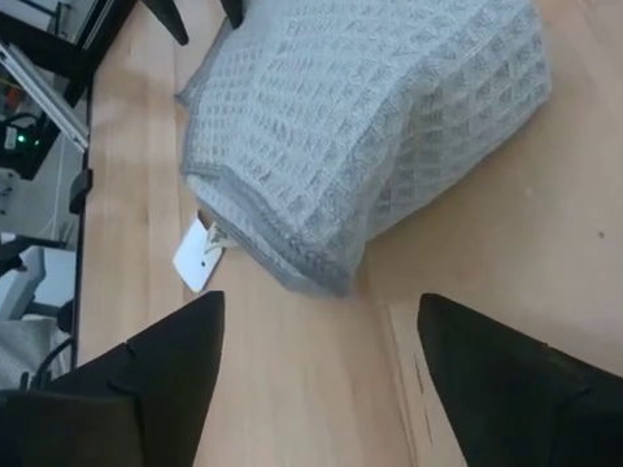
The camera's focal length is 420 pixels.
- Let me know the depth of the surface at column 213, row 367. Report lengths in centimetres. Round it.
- 9 centimetres
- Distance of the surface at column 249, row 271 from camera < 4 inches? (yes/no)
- No
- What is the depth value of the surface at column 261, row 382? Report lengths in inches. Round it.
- 8 inches
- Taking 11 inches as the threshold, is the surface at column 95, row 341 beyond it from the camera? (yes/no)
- Yes
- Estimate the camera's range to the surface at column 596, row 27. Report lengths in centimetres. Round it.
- 13 centimetres
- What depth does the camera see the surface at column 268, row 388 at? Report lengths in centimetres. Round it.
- 19 centimetres
